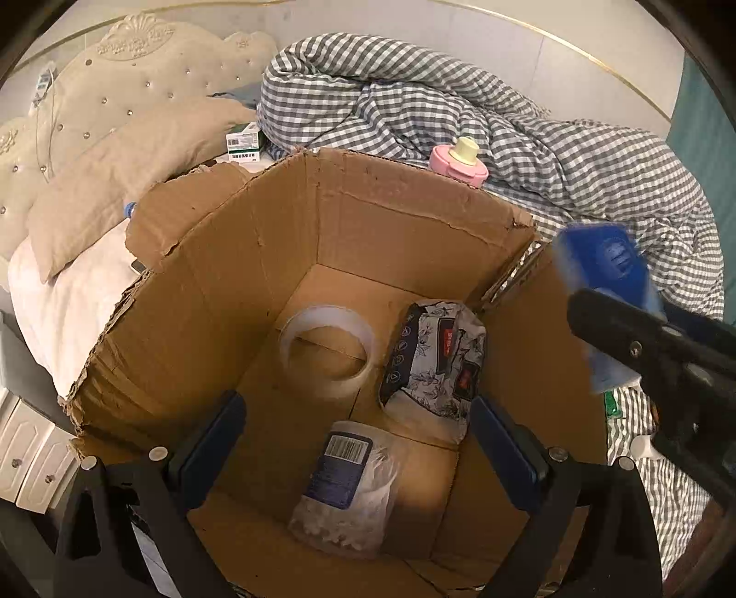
Q1. Of the barcode label @ 345,487 and point 293,110, which is a longer way from the camera? Not visible? Then just say 'null'.
A1. point 293,110

Q2. Is there a patterned packet in view? Write 1 for yes and 0 for no.
A2. 1

